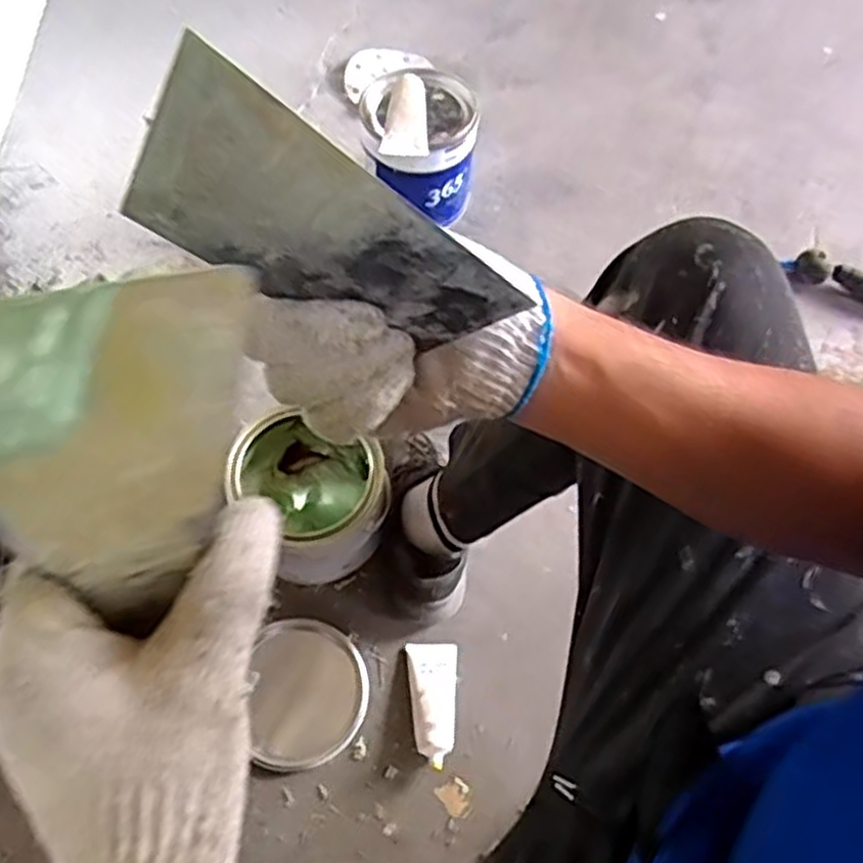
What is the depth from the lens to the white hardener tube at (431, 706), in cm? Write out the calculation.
Edges: (438, 643), (438, 770)
True span across the view ≈ 13.0 cm
Span in pixels = 770 - 643 = 127 px
Focal length ≈ 790 px
Depth = focal length · true span / span in pixels = 790 · 13.0 / 127 = 80.9 cm
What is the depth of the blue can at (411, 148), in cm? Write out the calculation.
Edges: (424, 57), (424, 212)
True span across the view ≈ 20.6 cm
Span in pixels = 212 - 57 = 155 px
Depth = focal length · true span / span in pixels = 790 · 20.6 / 155 = 105.0 cm
